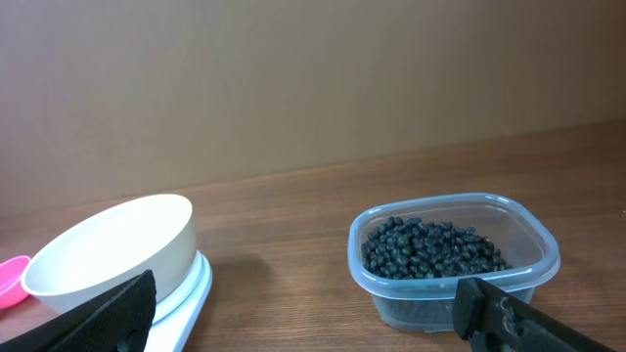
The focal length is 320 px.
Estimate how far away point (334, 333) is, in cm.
29.1
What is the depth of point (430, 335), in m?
0.268
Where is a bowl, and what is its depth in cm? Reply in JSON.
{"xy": [135, 239], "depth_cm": 40.5}
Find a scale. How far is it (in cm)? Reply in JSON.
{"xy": [179, 308], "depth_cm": 32.4}
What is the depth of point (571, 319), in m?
0.256
